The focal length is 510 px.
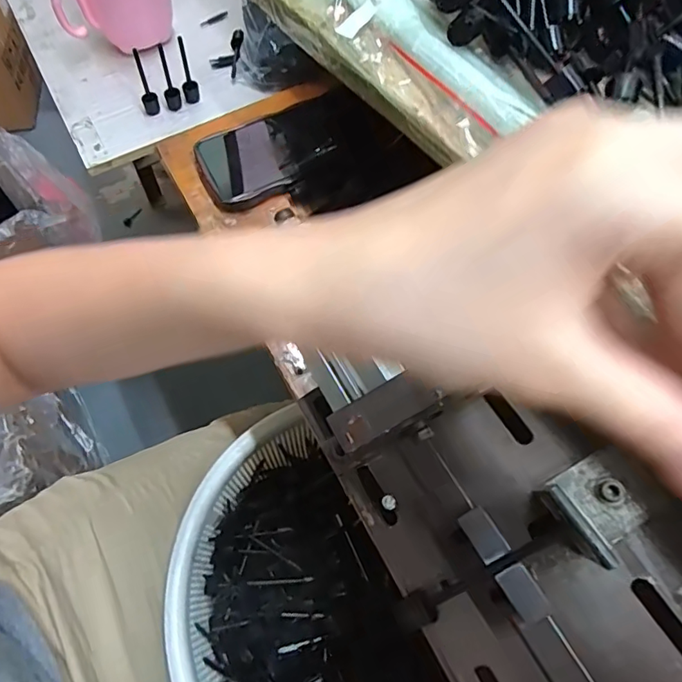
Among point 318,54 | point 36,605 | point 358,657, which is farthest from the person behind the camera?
point 358,657

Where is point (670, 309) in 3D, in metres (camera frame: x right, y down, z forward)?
(0.088, -0.010, 0.157)

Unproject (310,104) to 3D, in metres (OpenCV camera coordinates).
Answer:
(-0.031, -0.214, 0.449)

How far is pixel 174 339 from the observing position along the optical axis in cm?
17.9

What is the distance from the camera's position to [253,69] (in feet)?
1.493

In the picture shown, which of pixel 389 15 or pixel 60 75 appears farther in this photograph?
pixel 60 75

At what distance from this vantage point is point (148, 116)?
450 mm

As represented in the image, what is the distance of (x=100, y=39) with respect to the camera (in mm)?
470

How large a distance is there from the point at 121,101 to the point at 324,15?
0.816 ft

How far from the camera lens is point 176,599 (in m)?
0.446

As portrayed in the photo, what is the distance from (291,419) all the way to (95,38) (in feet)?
1.427

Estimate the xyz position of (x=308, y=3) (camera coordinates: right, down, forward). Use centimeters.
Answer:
(-2.2, -21.2, 30.7)

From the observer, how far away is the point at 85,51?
47.7 centimetres

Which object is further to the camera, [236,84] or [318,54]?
[236,84]

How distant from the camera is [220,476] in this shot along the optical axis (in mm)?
489

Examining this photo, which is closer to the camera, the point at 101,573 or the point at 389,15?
the point at 389,15

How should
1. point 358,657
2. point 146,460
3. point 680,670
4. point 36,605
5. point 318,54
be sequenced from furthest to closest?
point 146,460 → point 358,657 → point 36,605 → point 318,54 → point 680,670

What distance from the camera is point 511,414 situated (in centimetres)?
30.0

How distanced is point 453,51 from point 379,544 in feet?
0.881

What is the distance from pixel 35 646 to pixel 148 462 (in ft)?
0.660

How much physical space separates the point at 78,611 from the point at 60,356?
10.84 inches

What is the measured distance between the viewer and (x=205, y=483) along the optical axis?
1.579 ft

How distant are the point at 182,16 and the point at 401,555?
544 mm
